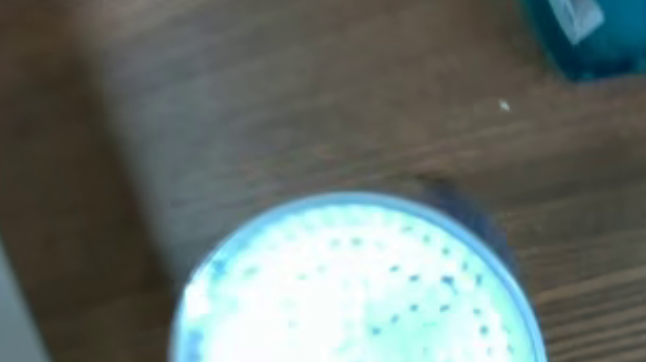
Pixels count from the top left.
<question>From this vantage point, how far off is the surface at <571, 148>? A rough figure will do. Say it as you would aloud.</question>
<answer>Twenty centimetres</answer>
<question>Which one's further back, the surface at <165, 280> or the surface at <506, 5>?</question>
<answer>The surface at <165, 280></answer>
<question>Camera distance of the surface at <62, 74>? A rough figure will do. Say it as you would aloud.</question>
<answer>Twenty-four centimetres</answer>
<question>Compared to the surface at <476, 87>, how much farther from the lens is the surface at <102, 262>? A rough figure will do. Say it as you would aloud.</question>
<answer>Four centimetres</answer>
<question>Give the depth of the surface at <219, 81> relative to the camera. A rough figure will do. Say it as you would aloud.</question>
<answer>Twenty-three centimetres</answer>
